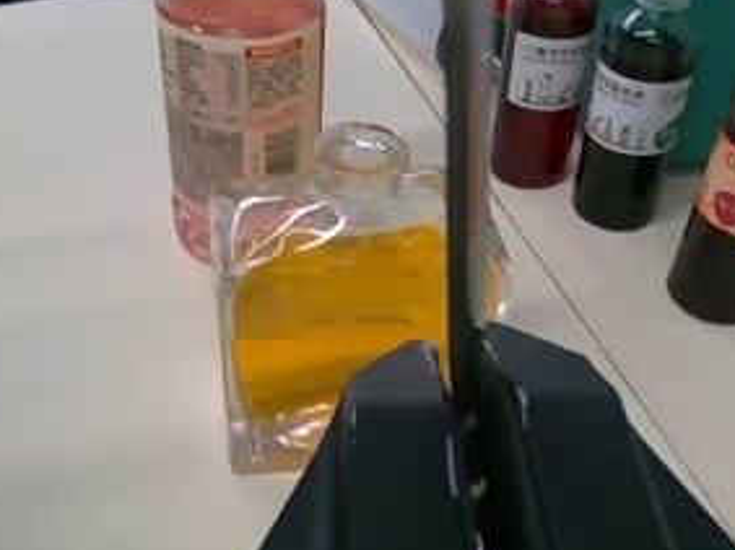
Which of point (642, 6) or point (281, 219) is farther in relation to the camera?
point (642, 6)

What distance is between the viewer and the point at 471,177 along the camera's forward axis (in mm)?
85

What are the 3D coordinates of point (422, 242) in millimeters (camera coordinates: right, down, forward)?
(17, -10, 323)

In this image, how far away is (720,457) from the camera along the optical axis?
361mm

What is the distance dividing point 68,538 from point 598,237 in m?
0.261

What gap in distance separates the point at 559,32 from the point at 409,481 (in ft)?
1.283

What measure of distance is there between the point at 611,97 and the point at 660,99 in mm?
20

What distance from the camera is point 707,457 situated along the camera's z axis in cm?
36.0

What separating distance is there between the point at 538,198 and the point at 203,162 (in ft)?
0.547

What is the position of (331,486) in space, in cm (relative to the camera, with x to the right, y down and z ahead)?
(-0.3, 1.5, 7.0)

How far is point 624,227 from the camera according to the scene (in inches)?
18.10

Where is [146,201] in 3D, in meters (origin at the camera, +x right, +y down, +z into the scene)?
(-0.098, -0.033, 0.455)

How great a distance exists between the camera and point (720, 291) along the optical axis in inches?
16.10

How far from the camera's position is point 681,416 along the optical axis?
37.6cm

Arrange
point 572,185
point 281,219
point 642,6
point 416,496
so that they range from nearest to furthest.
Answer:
point 416,496 → point 281,219 → point 642,6 → point 572,185

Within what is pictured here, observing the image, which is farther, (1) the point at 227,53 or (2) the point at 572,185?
(2) the point at 572,185

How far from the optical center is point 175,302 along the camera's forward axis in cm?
40.6

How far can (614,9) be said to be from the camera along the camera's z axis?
0.442 metres

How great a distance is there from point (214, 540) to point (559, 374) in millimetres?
262

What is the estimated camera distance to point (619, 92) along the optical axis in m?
0.421

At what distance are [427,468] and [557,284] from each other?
37.0cm

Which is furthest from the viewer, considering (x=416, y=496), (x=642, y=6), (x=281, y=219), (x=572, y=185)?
(x=572, y=185)

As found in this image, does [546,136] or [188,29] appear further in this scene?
[546,136]
